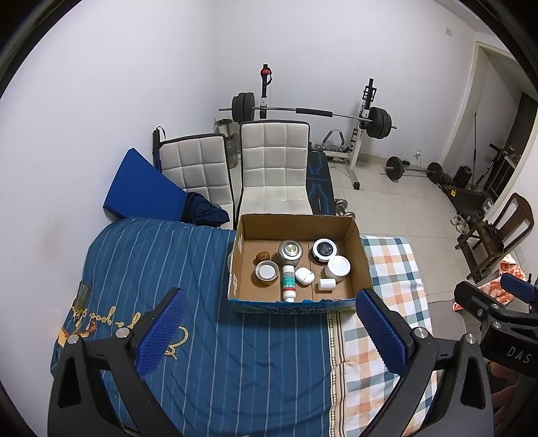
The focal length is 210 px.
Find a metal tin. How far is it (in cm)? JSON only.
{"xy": [290, 251], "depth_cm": 55.8}
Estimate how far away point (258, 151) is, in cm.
110.0
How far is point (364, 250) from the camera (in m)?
0.491
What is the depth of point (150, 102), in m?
0.751
